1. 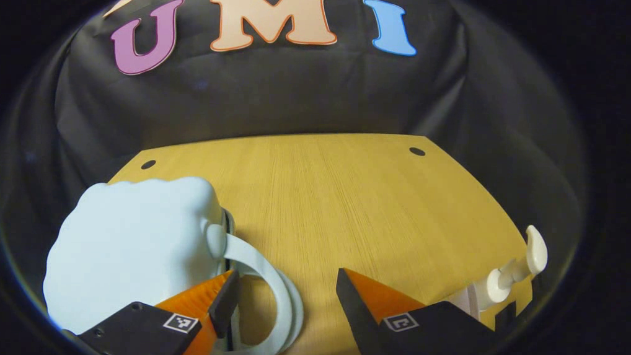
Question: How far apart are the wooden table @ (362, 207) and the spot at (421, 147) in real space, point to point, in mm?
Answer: 420

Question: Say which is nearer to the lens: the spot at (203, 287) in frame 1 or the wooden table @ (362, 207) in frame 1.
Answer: spot at (203, 287) in frame 1

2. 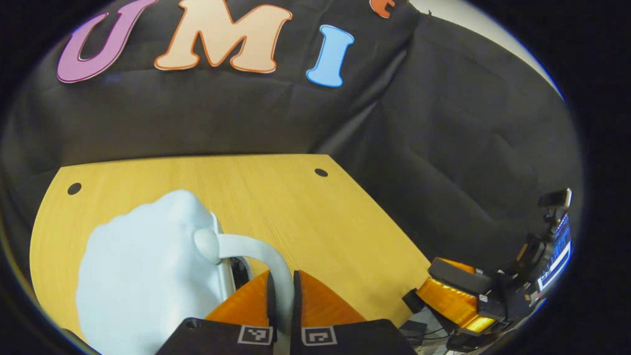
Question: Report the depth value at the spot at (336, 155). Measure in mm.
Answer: 890

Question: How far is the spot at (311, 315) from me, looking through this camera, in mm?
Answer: 75

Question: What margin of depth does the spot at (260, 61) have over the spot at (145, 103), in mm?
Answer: 117

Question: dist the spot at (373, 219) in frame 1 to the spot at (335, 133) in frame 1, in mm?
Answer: 403

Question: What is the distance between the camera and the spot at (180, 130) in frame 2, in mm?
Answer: 470

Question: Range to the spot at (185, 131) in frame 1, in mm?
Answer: 536

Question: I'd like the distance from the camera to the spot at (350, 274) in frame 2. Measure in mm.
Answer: 407

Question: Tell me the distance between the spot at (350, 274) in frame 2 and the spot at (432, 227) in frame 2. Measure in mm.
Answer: 634

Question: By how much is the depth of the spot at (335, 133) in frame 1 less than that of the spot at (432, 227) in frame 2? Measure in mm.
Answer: 166

